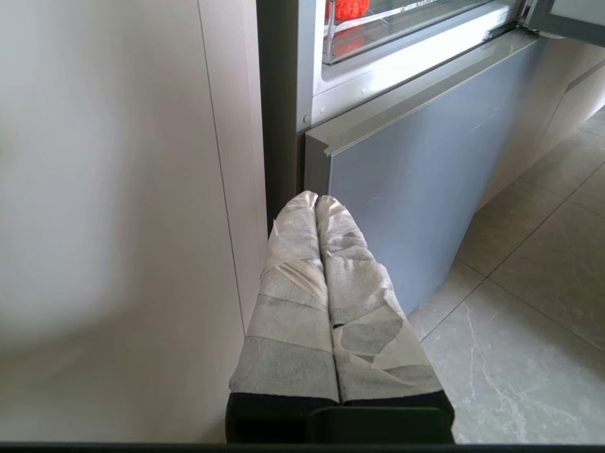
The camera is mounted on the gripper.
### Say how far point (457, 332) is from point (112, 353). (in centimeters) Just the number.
98.2

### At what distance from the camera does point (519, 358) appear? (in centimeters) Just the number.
117.0

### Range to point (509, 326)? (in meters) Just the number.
1.240

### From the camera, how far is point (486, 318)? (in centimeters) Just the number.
125.3

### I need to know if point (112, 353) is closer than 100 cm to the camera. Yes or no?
yes

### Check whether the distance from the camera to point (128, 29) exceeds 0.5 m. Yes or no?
no

